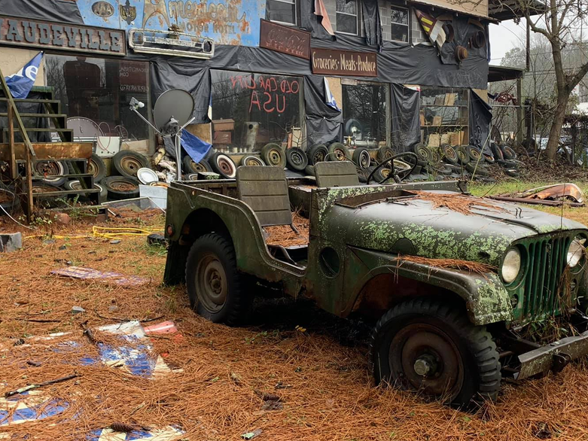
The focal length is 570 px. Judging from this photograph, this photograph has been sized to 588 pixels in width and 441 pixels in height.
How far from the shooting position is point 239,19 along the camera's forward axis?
14135 mm

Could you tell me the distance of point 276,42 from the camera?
14907 mm

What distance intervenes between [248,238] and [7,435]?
2.02 meters

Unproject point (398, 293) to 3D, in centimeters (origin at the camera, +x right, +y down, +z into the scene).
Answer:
(66, 46, 359)

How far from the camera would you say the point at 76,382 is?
3.82 m

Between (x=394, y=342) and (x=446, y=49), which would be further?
(x=446, y=49)

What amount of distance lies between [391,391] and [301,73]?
43.1 ft

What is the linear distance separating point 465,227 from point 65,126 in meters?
9.32

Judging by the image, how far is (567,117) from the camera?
21.7 metres

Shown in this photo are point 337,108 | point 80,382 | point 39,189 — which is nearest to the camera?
point 80,382

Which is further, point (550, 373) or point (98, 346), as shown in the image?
point (98, 346)

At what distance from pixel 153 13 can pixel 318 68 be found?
16.2 ft

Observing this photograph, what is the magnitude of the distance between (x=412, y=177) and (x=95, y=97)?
933 centimetres

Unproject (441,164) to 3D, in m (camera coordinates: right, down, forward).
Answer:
(4.88, -1.86, 18.57)

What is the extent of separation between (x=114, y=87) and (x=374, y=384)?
35.1ft

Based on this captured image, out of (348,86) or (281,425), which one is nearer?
(281,425)

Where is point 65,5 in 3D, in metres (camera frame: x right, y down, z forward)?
(-4.46, -4.24, 11.58)

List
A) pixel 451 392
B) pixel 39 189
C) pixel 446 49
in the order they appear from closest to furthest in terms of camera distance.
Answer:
pixel 451 392
pixel 39 189
pixel 446 49

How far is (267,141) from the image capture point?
15.3 m

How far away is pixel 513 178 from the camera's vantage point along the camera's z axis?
62.0 feet

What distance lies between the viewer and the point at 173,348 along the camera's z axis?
446 cm

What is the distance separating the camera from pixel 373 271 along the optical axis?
3.48 meters

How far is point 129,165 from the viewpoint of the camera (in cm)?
1231
